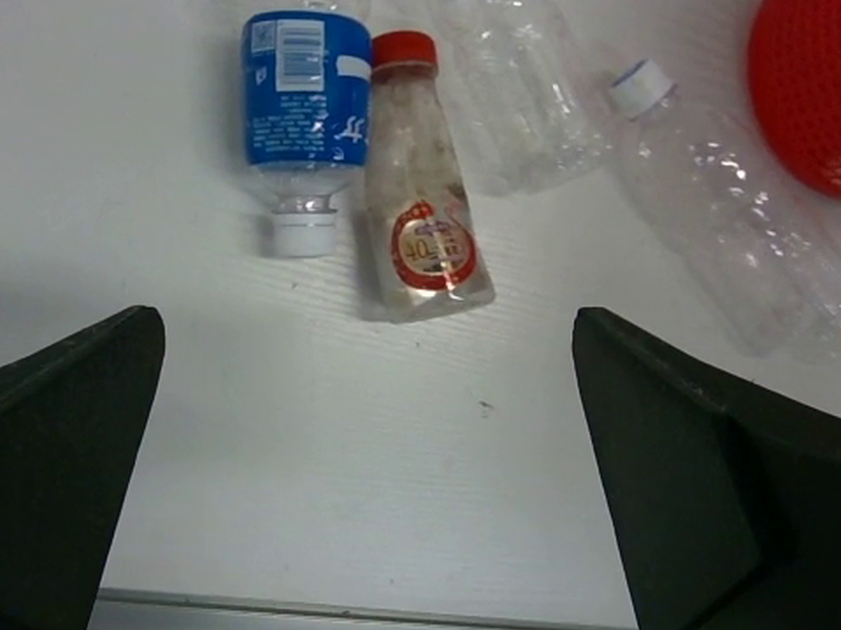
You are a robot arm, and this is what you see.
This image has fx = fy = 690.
(1) What lateral correction lines the TCP up with the blue-labelled bottle near (x=308, y=42) (cm)?
Solution: left 3.2 cm
(2) Given the gripper's current pointing direction, how far ahead of the fingertips is the blue-labelled bottle near (x=308, y=42) (cm)?
Solution: 18.5 cm
